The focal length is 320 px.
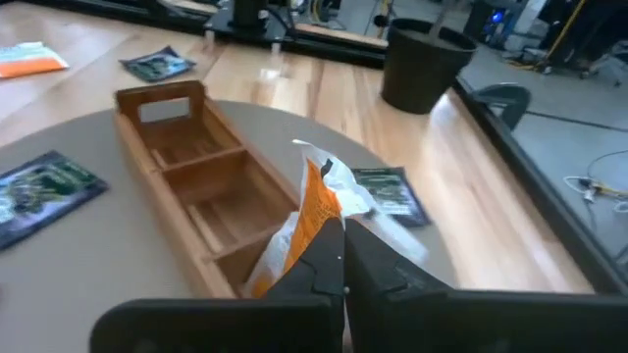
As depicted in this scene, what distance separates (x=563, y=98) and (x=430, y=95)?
367.8 centimetres

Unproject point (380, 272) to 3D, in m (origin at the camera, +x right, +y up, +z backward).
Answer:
(0.015, -0.020, -0.069)

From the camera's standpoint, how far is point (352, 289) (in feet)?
0.273

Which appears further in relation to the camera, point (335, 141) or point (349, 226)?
point (335, 141)

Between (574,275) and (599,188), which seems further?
(599,188)

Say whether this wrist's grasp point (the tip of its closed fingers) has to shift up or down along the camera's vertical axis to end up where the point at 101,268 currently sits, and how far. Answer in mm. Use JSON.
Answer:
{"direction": "down", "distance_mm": 38}

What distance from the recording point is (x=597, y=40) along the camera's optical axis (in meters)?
3.443

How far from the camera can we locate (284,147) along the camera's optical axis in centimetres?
32.9

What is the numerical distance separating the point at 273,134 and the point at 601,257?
0.319 m

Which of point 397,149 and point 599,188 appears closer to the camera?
point 397,149

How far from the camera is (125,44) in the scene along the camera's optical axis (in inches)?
17.63

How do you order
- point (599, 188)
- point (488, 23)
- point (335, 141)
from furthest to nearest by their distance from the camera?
point (488, 23)
point (599, 188)
point (335, 141)

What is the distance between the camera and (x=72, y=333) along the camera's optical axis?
0.169m

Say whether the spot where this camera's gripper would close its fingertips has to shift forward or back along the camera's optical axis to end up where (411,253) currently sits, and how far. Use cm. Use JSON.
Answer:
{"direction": "forward", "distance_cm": 4.1}

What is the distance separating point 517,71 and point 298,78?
4.019 m

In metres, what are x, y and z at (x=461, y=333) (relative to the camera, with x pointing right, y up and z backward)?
(0.018, -0.018, -0.037)

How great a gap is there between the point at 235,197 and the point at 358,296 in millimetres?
188

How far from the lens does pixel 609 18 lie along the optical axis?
3.297 meters

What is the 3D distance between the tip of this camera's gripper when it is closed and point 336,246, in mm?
28

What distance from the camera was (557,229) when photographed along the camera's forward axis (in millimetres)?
302

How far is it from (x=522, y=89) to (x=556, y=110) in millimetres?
3116

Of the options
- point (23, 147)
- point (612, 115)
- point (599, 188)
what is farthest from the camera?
point (612, 115)

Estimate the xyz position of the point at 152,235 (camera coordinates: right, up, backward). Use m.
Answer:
(-0.112, -0.040, -0.223)

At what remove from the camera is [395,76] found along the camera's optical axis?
0.424 meters

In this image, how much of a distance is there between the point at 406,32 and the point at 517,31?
4642 mm

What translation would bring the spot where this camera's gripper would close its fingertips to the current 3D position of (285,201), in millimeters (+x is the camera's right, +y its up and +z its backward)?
(-28, 3, -105)

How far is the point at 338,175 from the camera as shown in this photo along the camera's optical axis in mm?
131
